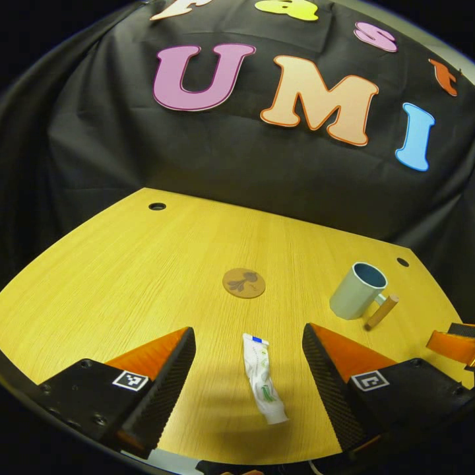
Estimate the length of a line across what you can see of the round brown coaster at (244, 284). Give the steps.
Real span ≈ 7.9 cm
Opposite edges: (223, 283), (264, 283)
Apparent span = 264 − 223 = 41 px
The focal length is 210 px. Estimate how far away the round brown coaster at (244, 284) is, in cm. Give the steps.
Distance = focal length × real span / apparent span = 210 × 7.9 / 41 = 40.5 cm
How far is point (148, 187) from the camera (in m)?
0.691
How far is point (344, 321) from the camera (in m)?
0.341
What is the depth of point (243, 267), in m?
0.441
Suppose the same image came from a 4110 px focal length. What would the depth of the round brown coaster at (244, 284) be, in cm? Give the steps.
Distance = focal length × real span / apparent span = 4110 × 7.9 / 41 = 791.9 cm
